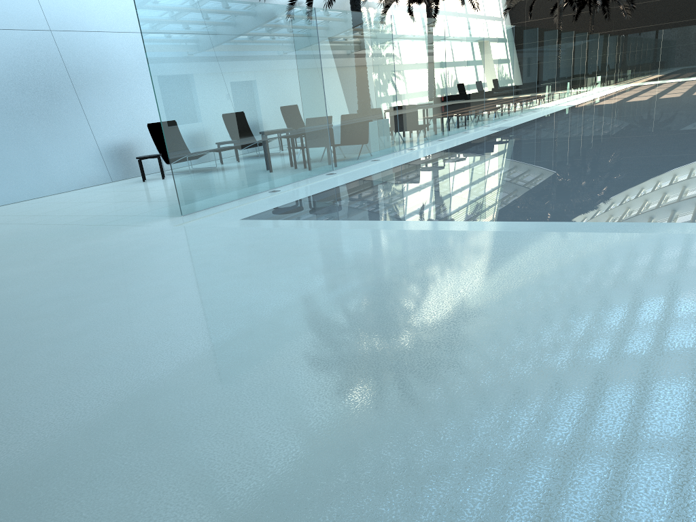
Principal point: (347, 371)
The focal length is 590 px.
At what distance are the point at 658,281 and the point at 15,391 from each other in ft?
12.7

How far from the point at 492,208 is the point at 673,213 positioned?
1819 millimetres

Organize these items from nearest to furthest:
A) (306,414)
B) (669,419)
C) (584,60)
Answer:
(669,419) → (306,414) → (584,60)

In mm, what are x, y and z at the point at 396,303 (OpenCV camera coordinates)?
(319, -445, 3890)

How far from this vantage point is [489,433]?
235 centimetres

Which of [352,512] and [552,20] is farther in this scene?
[552,20]

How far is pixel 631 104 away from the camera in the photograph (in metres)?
19.7

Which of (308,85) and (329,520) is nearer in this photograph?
(329,520)

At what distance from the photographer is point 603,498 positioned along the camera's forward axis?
1925mm

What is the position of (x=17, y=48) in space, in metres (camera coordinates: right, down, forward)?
(-6.85, -6.68, 12.27)

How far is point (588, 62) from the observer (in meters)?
28.2

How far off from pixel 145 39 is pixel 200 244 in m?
3.03

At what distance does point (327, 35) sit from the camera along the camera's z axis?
10.4 metres

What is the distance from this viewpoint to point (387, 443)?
7.75 feet

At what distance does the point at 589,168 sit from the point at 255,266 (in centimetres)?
563

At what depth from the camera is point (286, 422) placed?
261 centimetres

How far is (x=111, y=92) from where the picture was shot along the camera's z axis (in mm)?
14021

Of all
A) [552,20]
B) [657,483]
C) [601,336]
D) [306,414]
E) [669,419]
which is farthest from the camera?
[552,20]

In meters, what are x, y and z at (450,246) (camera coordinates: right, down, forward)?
(0.88, -1.07, 5.09)

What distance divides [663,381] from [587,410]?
0.43 metres

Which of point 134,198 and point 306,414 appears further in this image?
point 134,198

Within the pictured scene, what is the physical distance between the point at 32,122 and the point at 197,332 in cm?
1146

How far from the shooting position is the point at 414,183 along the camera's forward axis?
8873mm
